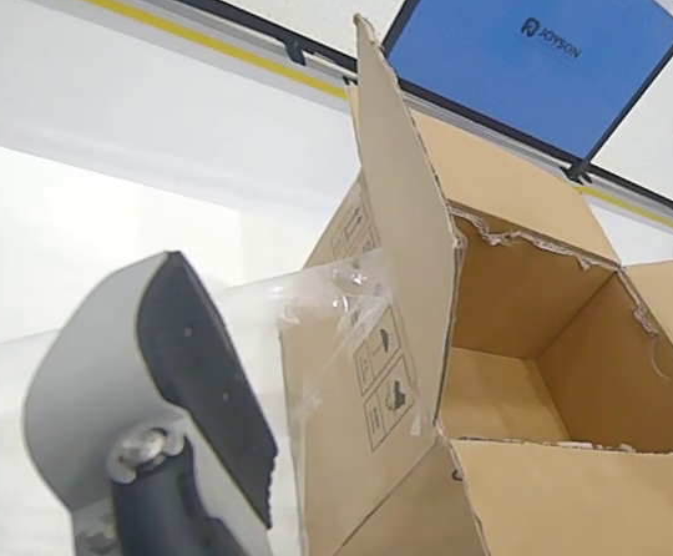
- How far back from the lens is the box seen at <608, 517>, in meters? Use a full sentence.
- The box seen at <608, 517> sits 0.285 metres from the camera.
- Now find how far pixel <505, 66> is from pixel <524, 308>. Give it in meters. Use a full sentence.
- In the real scene, pixel <524, 308> and pixel <505, 66> are separated by 2.392 metres, point to point.
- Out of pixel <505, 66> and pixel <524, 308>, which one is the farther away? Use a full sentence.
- In terms of distance to the camera, between pixel <505, 66> and pixel <524, 308> the larger belongs to pixel <505, 66>.
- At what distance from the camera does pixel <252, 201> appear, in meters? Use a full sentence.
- Along the camera's viewing axis, pixel <252, 201> is 1.767 metres out.
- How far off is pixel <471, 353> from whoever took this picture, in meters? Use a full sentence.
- Seen from the camera, pixel <471, 353> lies at a depth of 0.606 metres.
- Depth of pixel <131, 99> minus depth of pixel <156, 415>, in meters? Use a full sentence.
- Measured from the camera, pixel <131, 99> sits behind pixel <156, 415> by 1.754 metres.
